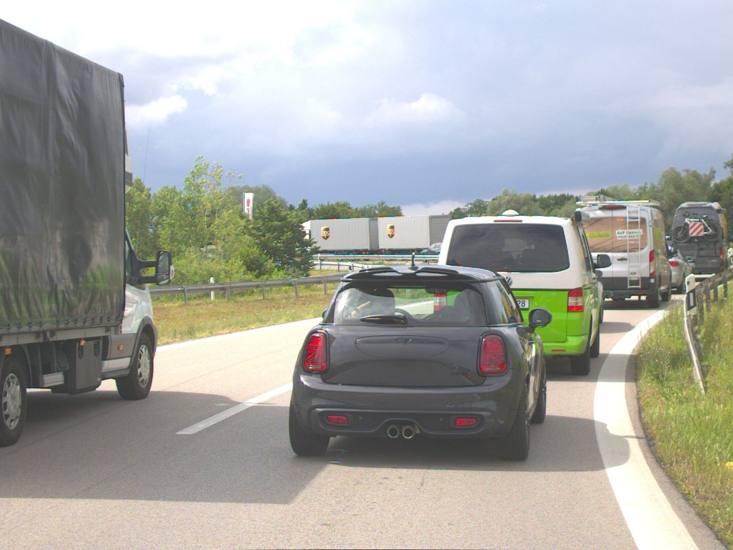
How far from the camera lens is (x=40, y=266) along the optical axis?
12175mm

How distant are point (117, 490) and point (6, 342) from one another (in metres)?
2.05

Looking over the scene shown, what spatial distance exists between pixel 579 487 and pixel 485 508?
3.50 ft

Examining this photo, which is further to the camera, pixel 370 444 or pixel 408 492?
pixel 370 444

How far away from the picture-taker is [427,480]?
1059 centimetres

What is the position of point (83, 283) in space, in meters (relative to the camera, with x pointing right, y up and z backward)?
(-2.33, -0.07, -12.90)

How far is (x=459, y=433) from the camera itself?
35.6 ft

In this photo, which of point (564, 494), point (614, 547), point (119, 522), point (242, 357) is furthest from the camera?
point (242, 357)

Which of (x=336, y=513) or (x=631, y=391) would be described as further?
(x=631, y=391)

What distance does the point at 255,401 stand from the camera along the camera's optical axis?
626 inches

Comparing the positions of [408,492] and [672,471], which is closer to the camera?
[408,492]

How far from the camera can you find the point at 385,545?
8252 mm

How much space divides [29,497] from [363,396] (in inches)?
96.6

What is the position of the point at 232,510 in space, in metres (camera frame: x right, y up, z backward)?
(-0.79, -1.38, -9.30)

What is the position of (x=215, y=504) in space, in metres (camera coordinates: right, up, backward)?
(-0.92, -1.39, -9.54)

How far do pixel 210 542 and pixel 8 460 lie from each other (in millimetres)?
3626

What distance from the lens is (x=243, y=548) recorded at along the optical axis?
8270mm

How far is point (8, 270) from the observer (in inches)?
447

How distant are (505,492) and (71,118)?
513cm

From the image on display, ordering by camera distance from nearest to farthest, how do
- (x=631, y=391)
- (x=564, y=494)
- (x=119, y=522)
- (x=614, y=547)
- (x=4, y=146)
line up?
1. (x=614, y=547)
2. (x=119, y=522)
3. (x=564, y=494)
4. (x=4, y=146)
5. (x=631, y=391)

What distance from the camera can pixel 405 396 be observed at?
10910mm

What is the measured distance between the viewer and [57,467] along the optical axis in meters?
11.2

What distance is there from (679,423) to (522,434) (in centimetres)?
308
